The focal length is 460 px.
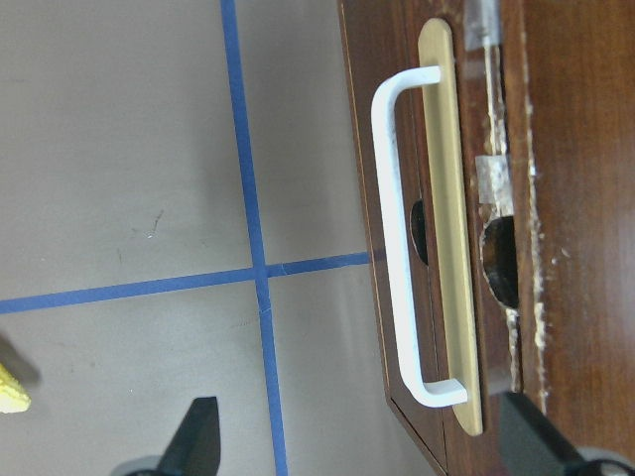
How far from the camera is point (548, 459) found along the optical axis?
0.373 feet

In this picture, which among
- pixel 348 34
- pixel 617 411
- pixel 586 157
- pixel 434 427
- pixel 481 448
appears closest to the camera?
pixel 586 157

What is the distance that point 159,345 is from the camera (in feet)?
1.17

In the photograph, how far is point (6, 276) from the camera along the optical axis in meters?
0.33

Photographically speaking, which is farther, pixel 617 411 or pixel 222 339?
pixel 222 339

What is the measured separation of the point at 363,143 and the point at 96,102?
0.19 m

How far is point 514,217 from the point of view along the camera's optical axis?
17.7 cm

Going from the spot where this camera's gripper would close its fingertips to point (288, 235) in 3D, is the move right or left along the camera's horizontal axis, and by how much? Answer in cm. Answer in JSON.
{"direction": "left", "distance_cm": 3.8}

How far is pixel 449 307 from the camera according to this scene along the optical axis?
0.766 feet

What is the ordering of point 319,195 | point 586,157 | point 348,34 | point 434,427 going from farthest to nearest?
point 319,195 → point 348,34 → point 434,427 → point 586,157

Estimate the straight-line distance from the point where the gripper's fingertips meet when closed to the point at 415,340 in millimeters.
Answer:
73

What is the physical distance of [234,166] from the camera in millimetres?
347

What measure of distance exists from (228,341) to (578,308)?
0.26 meters

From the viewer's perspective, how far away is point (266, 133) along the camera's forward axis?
0.35 m

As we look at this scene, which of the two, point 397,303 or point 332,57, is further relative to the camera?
point 332,57

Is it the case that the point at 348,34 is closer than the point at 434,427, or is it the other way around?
the point at 434,427

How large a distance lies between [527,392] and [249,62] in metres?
0.28

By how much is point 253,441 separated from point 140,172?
238 mm

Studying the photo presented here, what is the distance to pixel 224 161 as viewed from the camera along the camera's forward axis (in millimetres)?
345

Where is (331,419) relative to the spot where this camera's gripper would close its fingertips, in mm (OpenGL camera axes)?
(-2, -99, -240)

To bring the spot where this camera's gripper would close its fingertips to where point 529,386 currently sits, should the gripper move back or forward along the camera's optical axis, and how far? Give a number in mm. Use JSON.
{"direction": "forward", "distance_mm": 26}

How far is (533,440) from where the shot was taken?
0.398ft

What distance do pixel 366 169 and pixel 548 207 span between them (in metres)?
0.19

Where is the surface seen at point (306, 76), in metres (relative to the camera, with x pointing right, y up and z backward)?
(-0.011, 0.123, -0.347)

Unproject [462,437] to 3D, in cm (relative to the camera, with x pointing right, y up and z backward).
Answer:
(7.9, -11.0, -25.6)

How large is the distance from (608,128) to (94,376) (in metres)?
0.36

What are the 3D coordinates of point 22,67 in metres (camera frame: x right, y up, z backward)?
(-0.199, 0.115, -0.306)
